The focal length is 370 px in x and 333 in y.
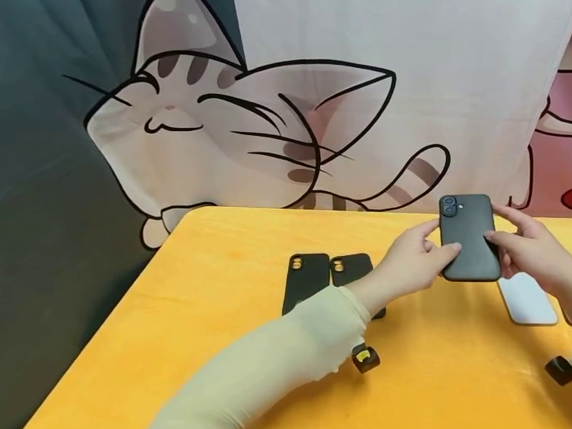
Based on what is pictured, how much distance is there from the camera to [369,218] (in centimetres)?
77.7

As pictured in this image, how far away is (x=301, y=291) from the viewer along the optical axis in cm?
63.5

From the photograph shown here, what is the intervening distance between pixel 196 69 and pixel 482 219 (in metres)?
0.55

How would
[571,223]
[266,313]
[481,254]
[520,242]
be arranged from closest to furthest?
1. [520,242]
2. [481,254]
3. [266,313]
4. [571,223]

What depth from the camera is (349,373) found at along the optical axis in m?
0.50

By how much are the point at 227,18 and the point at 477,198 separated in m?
0.49

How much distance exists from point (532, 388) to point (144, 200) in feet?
2.31

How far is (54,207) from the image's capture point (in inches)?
22.82

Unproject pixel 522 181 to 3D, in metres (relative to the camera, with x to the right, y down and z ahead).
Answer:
(0.466, -0.071, 0.656)

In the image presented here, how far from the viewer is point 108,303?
2.201 feet

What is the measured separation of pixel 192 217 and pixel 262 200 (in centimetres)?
15.4

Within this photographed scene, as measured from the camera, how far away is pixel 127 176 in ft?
2.25

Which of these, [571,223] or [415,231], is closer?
[415,231]

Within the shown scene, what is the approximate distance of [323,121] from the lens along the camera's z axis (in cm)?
66.4

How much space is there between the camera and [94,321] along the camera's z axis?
648mm

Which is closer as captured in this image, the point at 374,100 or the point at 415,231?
the point at 415,231

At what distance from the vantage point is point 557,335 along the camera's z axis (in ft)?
1.60

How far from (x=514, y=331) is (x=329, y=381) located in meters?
0.28

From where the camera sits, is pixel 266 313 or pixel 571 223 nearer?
pixel 266 313

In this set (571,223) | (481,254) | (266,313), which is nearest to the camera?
(481,254)

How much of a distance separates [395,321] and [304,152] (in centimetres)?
38.9

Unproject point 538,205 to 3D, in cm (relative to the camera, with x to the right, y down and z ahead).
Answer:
(51.8, -2.0, 67.9)

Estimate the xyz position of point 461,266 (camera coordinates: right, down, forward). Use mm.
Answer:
(225, 75, 446)
